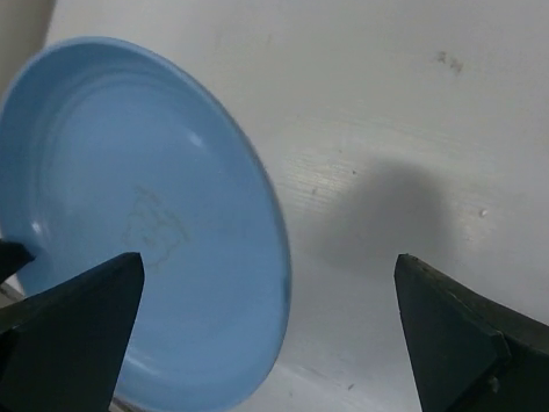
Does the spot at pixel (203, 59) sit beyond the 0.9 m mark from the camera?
nope
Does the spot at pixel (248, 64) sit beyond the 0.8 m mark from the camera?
nope
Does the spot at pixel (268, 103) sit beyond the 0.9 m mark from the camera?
nope
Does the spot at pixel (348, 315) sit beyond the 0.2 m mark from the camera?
yep
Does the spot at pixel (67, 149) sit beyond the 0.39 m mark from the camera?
nope
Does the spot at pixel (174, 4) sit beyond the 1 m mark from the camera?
nope
